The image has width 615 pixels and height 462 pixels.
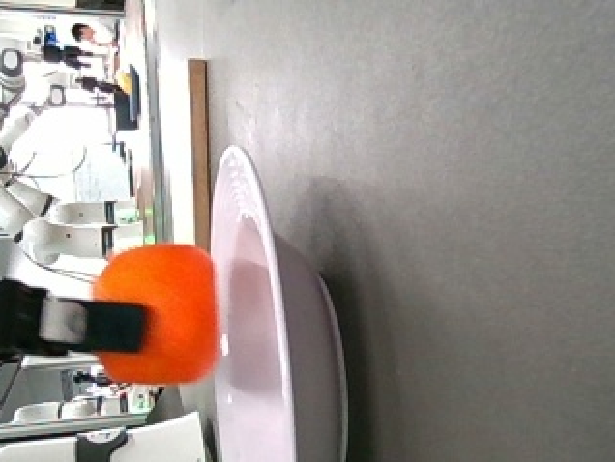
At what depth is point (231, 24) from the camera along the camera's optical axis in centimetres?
56.8

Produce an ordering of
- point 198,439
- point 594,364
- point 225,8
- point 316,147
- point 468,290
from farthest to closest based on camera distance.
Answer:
point 198,439
point 225,8
point 316,147
point 468,290
point 594,364

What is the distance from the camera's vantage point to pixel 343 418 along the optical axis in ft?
0.984

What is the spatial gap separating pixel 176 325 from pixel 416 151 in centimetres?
17.6

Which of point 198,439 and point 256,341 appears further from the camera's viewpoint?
point 198,439

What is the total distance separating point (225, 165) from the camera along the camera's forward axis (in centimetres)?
35.9

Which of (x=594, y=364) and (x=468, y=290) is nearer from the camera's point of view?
(x=594, y=364)

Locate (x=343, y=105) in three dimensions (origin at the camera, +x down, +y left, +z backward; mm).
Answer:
(-48, -15, -298)

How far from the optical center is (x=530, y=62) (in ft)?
0.537

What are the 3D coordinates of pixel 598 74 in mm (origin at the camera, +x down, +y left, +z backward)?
(-30, -55, -140)

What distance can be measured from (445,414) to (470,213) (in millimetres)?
59

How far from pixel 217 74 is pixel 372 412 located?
43.3 centimetres

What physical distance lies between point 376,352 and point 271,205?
193 mm

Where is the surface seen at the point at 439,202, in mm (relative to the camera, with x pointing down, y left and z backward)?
(-8, -37, -210)

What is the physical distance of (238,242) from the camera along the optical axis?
1.265ft

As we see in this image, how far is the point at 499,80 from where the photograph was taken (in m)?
0.177

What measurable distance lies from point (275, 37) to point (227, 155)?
0.103 m

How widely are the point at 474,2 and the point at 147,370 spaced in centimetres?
24.8

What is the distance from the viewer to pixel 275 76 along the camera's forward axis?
1.382 ft

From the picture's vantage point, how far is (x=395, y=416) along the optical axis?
0.247 m

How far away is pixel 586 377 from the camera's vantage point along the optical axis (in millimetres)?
142

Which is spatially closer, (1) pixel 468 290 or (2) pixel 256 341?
(1) pixel 468 290

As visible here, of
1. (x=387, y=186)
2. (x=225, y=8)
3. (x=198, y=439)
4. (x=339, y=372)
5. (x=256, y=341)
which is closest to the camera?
(x=387, y=186)
